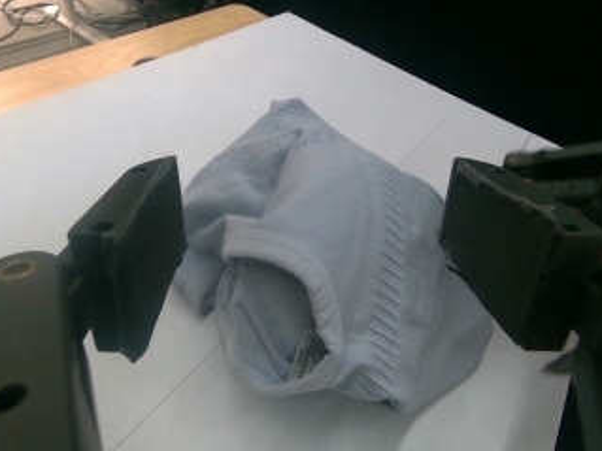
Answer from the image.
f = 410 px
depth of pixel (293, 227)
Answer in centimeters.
20.0
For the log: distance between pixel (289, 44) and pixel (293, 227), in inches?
17.3
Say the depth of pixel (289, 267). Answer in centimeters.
18.8
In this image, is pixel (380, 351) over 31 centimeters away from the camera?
no
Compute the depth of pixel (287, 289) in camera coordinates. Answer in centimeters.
21.3
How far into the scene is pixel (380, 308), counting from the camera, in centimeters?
21.6
